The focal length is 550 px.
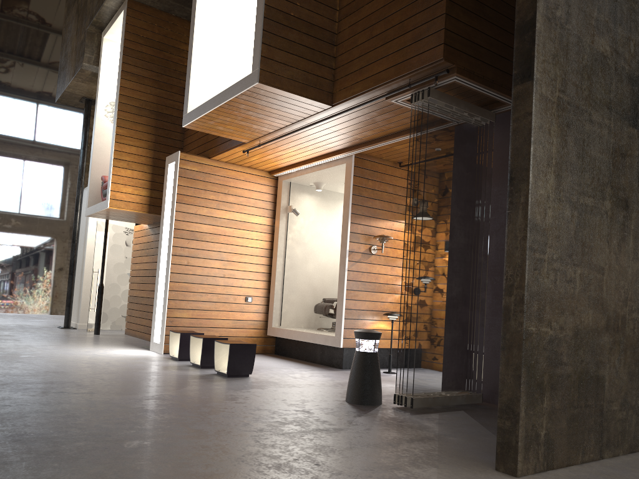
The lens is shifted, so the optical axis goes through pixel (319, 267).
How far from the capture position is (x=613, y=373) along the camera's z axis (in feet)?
12.4

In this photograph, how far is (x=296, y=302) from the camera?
939 centimetres

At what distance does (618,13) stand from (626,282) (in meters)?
1.90

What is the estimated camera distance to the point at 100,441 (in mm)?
3319

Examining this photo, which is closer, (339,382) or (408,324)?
(408,324)

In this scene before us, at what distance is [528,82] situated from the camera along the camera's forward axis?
3.32 meters

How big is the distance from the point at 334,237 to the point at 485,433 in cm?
598

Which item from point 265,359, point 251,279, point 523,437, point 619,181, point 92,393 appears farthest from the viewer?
point 251,279

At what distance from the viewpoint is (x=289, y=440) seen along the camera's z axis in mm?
3643

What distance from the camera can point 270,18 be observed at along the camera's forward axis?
561 cm

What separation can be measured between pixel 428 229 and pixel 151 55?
21.7 ft

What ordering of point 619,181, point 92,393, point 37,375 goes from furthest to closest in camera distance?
point 37,375, point 92,393, point 619,181

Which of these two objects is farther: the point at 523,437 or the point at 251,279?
the point at 251,279

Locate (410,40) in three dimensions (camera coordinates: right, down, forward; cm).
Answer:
(84, -209, 510)

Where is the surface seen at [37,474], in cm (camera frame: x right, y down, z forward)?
(-137, 101, 268)

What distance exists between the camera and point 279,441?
11.8ft

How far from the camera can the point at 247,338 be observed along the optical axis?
9043 millimetres

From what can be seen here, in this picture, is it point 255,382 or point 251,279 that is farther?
point 251,279

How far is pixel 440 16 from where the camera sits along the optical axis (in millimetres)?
4812

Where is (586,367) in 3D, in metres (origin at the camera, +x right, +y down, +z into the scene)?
(1.73, 0.65, 3.58)

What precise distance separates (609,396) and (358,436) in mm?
1728

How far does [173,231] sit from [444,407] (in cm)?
495

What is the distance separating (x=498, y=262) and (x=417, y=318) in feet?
4.35
